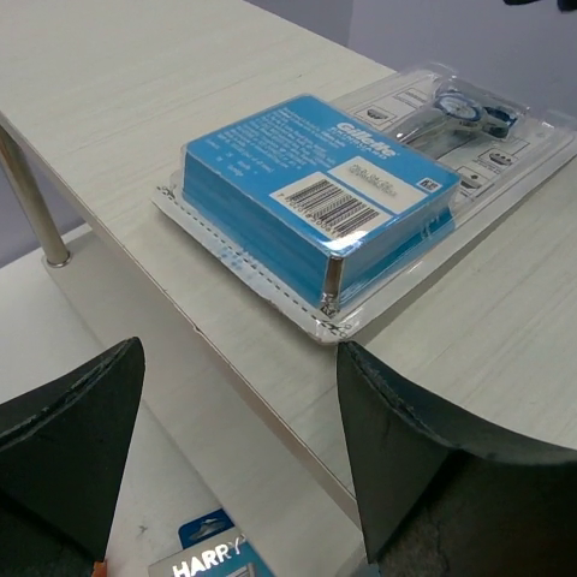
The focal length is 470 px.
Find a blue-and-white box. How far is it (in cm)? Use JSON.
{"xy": [322, 197], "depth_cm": 16.5}
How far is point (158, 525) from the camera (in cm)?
43.8
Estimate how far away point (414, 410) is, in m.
0.09
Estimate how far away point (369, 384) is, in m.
0.11
